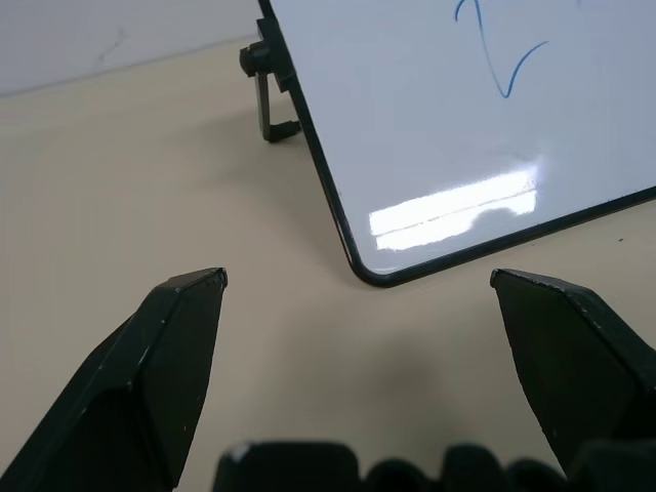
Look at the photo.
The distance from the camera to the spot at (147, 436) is 62mm.
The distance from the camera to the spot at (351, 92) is 187mm.
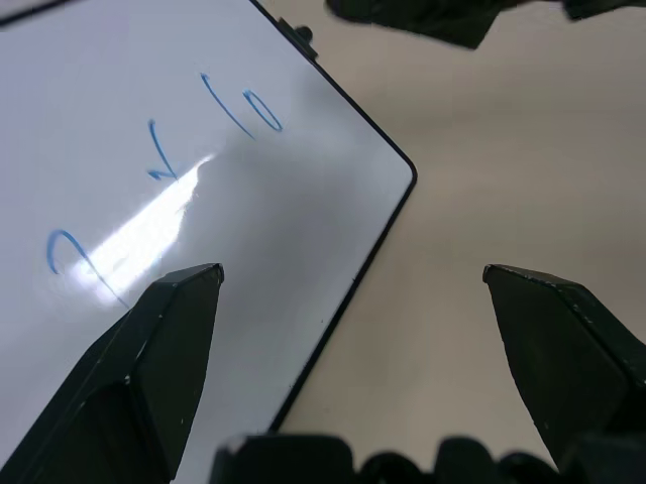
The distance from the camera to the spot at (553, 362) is 75mm.
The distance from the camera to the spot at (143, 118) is 198mm.
